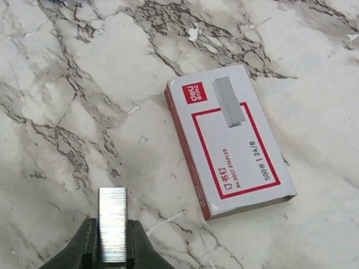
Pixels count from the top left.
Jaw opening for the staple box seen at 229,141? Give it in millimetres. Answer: 41 millimetres
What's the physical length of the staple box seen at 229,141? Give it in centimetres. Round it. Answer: 7 centimetres
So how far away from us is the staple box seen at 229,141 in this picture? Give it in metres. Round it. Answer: 0.16 metres
